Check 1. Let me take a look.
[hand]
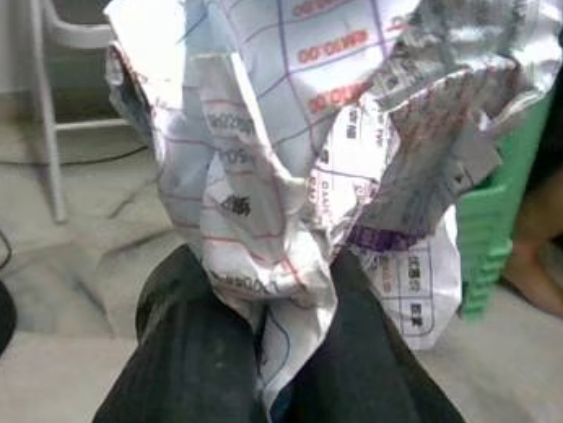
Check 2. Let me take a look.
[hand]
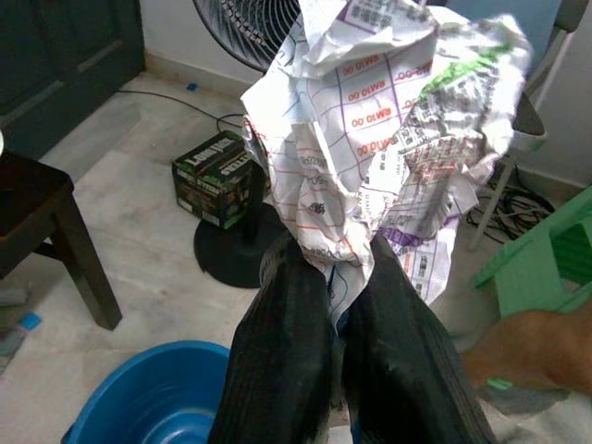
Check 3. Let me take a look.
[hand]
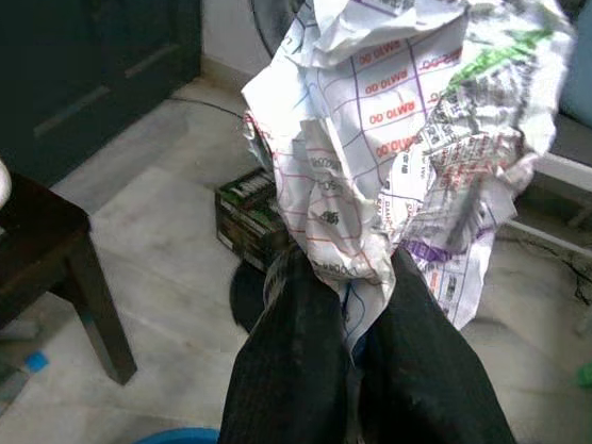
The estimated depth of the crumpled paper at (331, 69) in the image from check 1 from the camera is 64 mm.
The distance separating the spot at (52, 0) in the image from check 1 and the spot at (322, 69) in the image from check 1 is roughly 1200 mm.
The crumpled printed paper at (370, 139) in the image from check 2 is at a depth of 64 mm.
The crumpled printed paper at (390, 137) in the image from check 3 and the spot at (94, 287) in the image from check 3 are 591 mm apart.
